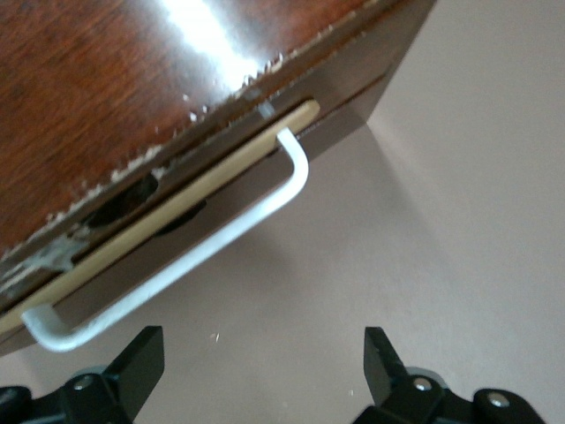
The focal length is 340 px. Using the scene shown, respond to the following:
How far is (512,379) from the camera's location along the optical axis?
1.008 ft

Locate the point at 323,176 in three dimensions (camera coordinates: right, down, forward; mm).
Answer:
(37, -38, 329)

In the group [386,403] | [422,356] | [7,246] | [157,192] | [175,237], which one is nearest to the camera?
[386,403]

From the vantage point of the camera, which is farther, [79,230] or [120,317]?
[120,317]

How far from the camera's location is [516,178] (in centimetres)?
32.1

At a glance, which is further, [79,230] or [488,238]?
[488,238]

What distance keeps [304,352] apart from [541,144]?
0.978 ft

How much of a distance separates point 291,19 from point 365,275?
24.7cm

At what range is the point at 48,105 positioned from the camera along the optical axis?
12.1cm

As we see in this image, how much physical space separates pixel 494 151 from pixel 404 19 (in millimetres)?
229

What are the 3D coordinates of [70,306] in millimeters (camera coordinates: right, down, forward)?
(-149, 63, 235)

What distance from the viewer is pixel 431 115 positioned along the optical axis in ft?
1.08

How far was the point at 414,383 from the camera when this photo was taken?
106 millimetres

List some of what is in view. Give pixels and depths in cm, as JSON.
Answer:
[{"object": "drawer", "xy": [176, 209], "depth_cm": 17.6}]

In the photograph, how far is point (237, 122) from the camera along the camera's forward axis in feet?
0.45

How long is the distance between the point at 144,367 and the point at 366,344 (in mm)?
90

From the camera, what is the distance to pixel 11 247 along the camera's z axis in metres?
0.12

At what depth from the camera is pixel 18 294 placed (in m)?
0.15
